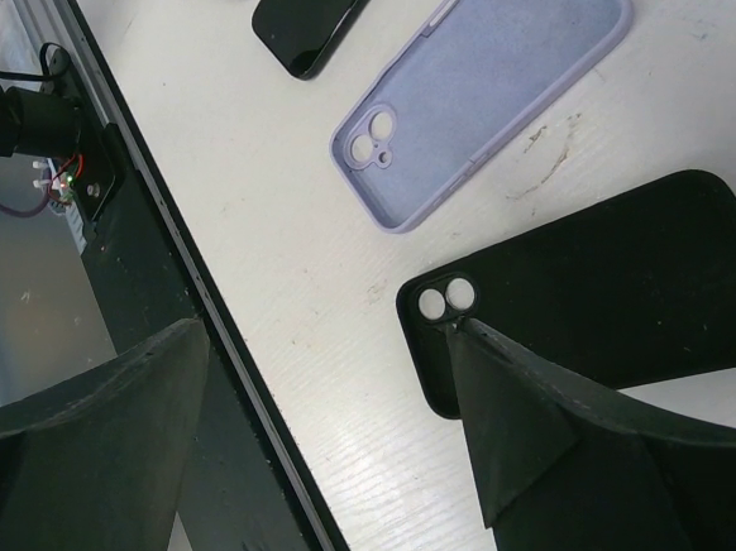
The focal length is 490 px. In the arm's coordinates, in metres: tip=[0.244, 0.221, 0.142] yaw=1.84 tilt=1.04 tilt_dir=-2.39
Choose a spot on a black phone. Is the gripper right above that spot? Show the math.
Black phone: pixel (310, 5)
Spot straight below the gripper: (483, 305)
Offset right in the picture ≈ -0.105 m
Offset up in the picture ≈ 0.179 m
Picture right, in the arm's axes = (cos(yaw), sin(yaw)) = (cos(1.84), sin(1.84)) = (-0.266, 0.964)
Picture up, in the arm's axes = (-sin(yaw), cos(yaw)) = (-0.964, -0.266)
Move = offset right × picture right + offset up × picture up = -0.105 × (-0.266, 0.964) + 0.179 × (-0.964, -0.266) = (-0.145, -0.149) m
Target = tip + move = (0.244, 0.221) + (-0.145, -0.149) = (0.099, 0.072) m
Length of the move = √((-0.145)² + (-0.149)²) = 0.208 m
Lined up (within 0.02 m)? 0.208 ≥ 0.02, so no
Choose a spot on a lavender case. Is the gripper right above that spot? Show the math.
Lavender case: pixel (521, 30)
Spot straight below the gripper: (483, 305)
Offset right in the picture ≈ 0.019 m
Offset up in the picture ≈ 0.130 m
Picture right, in the arm's axes = (cos(yaw), sin(yaw)) = (cos(1.84), sin(1.84)) = (-0.266, 0.964)
Picture up, in the arm's axes = (-sin(yaw), cos(yaw)) = (-0.964, -0.266)
Move = offset right × picture right + offset up × picture up = 0.019 × (-0.266, 0.964) + 0.130 × (-0.964, -0.266) = (-0.130, -0.016) m
Target = tip + move = (0.244, 0.221) + (-0.130, -0.016) = (0.114, 0.205) m
Length of the move = √((-0.130)² + (-0.016)²) = 0.131 m
Lined up (within 0.02 m)? 0.131 ≥ 0.02, so no
